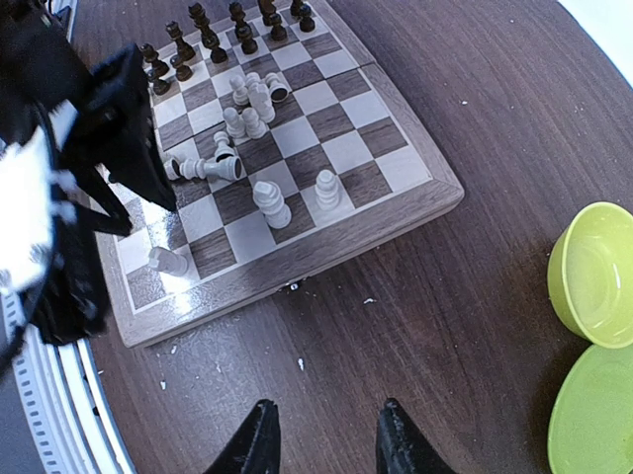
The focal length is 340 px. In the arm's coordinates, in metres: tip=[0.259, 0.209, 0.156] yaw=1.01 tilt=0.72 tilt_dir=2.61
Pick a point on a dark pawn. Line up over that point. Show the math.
Dark pawn: at (183, 71)
Spot straight below the gripper: (333, 369)
Offset right in the image ≈ -0.134 m
Offset up in the image ≈ 0.256 m
Image right, in the arm's axes = (cos(yaw), sin(yaw)) = (cos(1.01), sin(1.01)) = (0.532, 0.847)
Image up, in the arm's axes = (-sin(yaw), cos(yaw)) = (-0.847, 0.532)
Move = offset right * image right + offset up * image up = -0.134 * (0.532, 0.847) + 0.256 * (-0.847, 0.532) = (-0.288, 0.023) m
Target = tip + move = (0.259, 0.209) + (-0.288, 0.023) = (-0.029, 0.232) m
Length of the move = sqrt((-0.288)^2 + 0.023^2) = 0.289 m
Lined up already (within 0.02 m)? 0.289 >= 0.02, so no
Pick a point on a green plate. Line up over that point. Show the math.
Green plate: at (589, 395)
Spot straight below the gripper: (333, 369)
Offset right in the image ≈ 0.224 m
Offset up in the image ≈ -0.052 m
Image right, in the arm's axes = (cos(yaw), sin(yaw)) = (cos(1.01), sin(1.01)) = (0.532, 0.847)
Image up, in the arm's axes = (-sin(yaw), cos(yaw)) = (-0.847, 0.532)
Move = offset right * image right + offset up * image up = 0.224 * (0.532, 0.847) + (-0.052) * (-0.847, 0.532) = (0.163, 0.162) m
Target = tip + move = (0.259, 0.209) + (0.163, 0.162) = (0.422, 0.371) m
Length of the move = sqrt(0.163^2 + 0.162^2) = 0.230 m
Lined up already (within 0.02 m)? 0.230 >= 0.02, so no
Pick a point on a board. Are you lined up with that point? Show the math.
Board: at (346, 122)
Spot straight below the gripper: (333, 369)
Offset right in the image ≈ 0.016 m
Offset up in the image ≈ 0.186 m
Image right, in the arm's axes = (cos(yaw), sin(yaw)) = (cos(1.01), sin(1.01)) = (0.532, 0.847)
Image up, in the arm's axes = (-sin(yaw), cos(yaw)) = (-0.847, 0.532)
Move = offset right * image right + offset up * image up = 0.016 * (0.532, 0.847) + 0.186 * (-0.847, 0.532) = (-0.149, 0.113) m
Target = tip + move = (0.259, 0.209) + (-0.149, 0.113) = (0.110, 0.322) m
Length of the move = sqrt((-0.149)^2 + 0.113^2) = 0.187 m
Lined up (within 0.02 m)? 0.187 >= 0.02, so no
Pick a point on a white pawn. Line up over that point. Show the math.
White pawn: at (267, 193)
Spot straight below the gripper: (333, 369)
Offset right in the image ≈ -0.037 m
Offset up in the image ≈ 0.111 m
Image right, in the arm's axes = (cos(yaw), sin(yaw)) = (cos(1.01), sin(1.01)) = (0.532, 0.847)
Image up, in the arm's axes = (-sin(yaw), cos(yaw)) = (-0.847, 0.532)
Move = offset right * image right + offset up * image up = -0.037 * (0.532, 0.847) + 0.111 * (-0.847, 0.532) = (-0.114, 0.028) m
Target = tip + move = (0.259, 0.209) + (-0.114, 0.028) = (0.145, 0.237) m
Length of the move = sqrt((-0.114)^2 + 0.028^2) = 0.117 m
Lined up already (within 0.02 m)? 0.117 >= 0.02, so no
